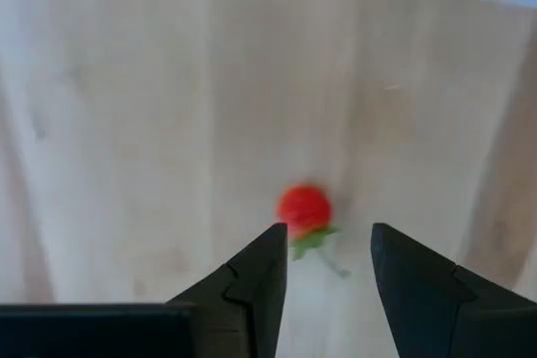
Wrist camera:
Q: Is the strawberry at x=305, y=209 beyond where the jaws end up after a 4 inches advance along their pointing direction?
A: No
Q: hand lined up w/ the strawberry at x=305, y=209 to within 1 inch?
A: Yes
